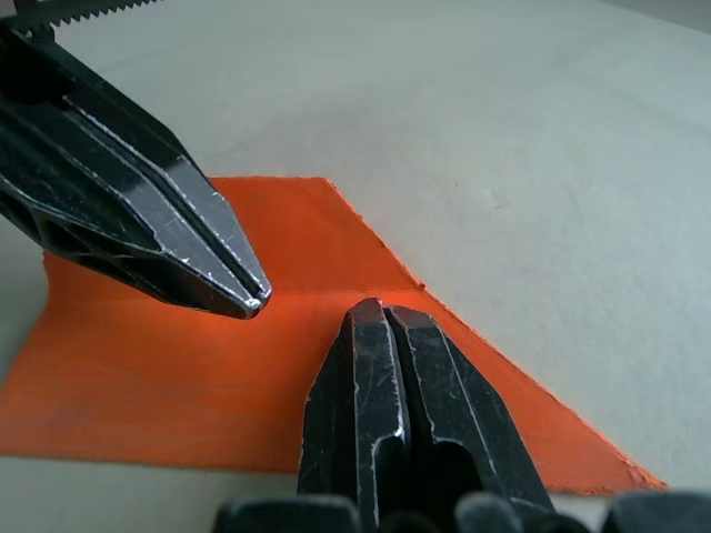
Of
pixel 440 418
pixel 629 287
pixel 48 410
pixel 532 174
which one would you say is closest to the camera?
pixel 440 418

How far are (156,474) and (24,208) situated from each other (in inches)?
2.22

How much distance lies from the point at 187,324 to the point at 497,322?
0.253 ft

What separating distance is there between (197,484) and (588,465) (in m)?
0.077

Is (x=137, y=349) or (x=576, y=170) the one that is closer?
(x=137, y=349)

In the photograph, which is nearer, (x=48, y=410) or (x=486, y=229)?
(x=48, y=410)

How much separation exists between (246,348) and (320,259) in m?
0.032

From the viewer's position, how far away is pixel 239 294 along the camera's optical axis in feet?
0.280

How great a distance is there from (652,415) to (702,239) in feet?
0.224

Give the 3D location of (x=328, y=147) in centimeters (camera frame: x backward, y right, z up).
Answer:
(-16.3, -1.0, 4.3)

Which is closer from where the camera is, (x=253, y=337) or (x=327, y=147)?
(x=253, y=337)

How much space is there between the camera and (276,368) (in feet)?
0.313

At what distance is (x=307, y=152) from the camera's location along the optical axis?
0.161 metres

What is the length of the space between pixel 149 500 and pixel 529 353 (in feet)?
0.288

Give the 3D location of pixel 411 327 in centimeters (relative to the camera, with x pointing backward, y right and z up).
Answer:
(-8.0, 1.0, -1.2)

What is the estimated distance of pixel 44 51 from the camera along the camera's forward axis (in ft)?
0.294

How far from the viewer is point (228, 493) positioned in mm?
82

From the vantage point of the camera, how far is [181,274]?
0.081 metres

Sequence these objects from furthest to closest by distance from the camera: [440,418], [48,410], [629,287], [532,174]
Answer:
[532,174]
[629,287]
[48,410]
[440,418]

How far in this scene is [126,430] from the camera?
0.087m

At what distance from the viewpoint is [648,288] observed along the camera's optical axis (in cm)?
11.9

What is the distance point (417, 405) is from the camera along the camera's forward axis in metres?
0.063

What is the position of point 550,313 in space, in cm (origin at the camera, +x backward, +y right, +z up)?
(-11.3, 5.1, -1.3)
